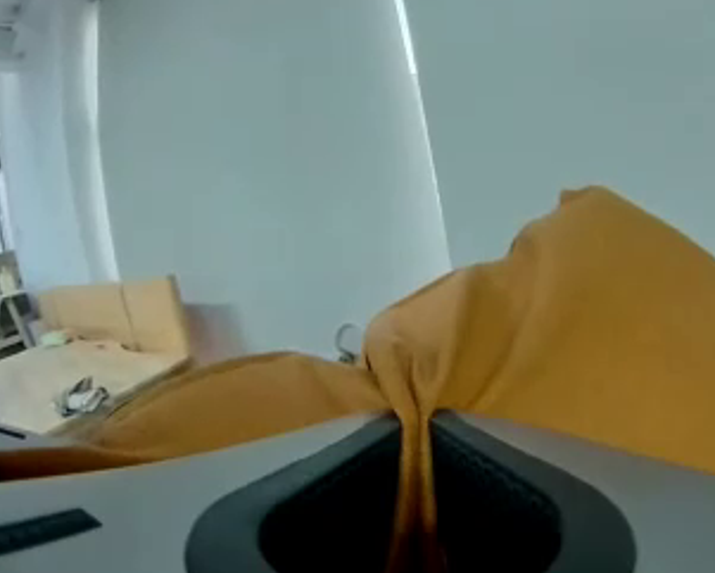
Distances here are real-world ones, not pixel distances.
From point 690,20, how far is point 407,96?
64.8 cm

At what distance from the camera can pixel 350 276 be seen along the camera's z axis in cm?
104.6

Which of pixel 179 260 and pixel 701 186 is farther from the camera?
pixel 179 260

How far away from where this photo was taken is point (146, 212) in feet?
4.78

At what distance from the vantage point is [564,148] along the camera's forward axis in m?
0.61

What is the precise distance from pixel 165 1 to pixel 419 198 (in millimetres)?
1281

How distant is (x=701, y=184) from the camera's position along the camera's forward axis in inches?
18.95

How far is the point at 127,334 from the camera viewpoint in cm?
145.0

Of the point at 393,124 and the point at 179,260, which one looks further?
the point at 179,260

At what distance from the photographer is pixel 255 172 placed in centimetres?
108.8

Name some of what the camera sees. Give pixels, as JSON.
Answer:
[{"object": "cover", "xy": [405, 571]}]

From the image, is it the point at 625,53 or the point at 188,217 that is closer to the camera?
the point at 625,53

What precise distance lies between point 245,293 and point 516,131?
101.7 cm

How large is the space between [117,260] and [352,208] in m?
1.40

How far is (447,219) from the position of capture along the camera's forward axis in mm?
803

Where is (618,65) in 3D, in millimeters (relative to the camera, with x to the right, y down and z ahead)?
(497, -423, 494)

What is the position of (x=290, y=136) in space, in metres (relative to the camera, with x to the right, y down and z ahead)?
(-0.201, -0.420, 0.980)

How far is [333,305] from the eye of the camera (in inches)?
43.80
